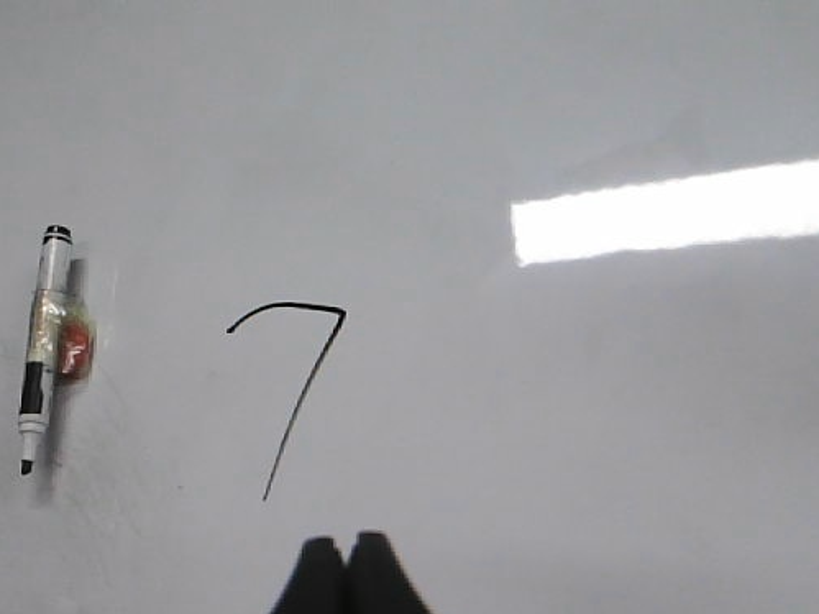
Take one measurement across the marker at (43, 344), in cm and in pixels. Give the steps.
Physical size: about 13.7 cm
Opposite edges: (25, 473), (60, 225)
Apparent size = sqrt((60 - 25)^2 + (473 - 225)^2) = 250 px
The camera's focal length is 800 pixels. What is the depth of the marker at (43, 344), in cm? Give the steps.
Distance from the camera = focal length * physical size / apparent size = 800 * 13.7 / 250 = 43.8 cm
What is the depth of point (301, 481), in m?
0.36
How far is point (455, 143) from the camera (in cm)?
38.8
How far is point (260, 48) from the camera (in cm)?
45.7
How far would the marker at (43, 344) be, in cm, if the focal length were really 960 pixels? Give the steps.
Distance from the camera = focal length * physical size / apparent size = 960 * 13.7 / 250 = 52.6 cm
